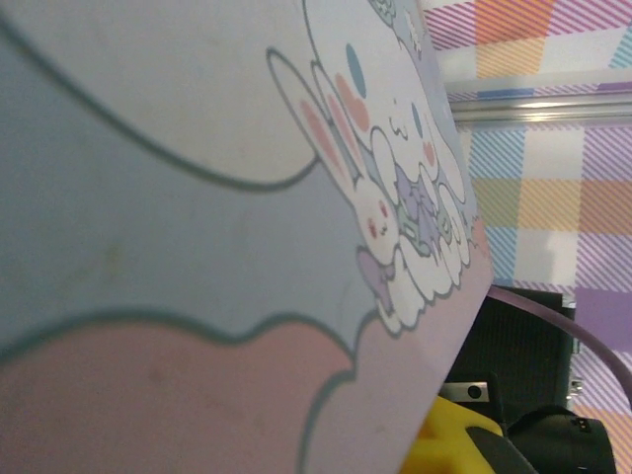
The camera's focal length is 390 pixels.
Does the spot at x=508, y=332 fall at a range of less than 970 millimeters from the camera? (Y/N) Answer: Y.
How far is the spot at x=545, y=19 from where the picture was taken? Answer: 482 millimeters.
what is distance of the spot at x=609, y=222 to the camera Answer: 612 millimeters.
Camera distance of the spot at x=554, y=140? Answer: 669 millimeters.
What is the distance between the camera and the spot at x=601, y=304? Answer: 595 millimeters.
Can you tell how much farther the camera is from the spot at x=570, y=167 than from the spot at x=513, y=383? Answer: 211 millimeters.
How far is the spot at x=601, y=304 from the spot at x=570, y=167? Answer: 230 millimeters.
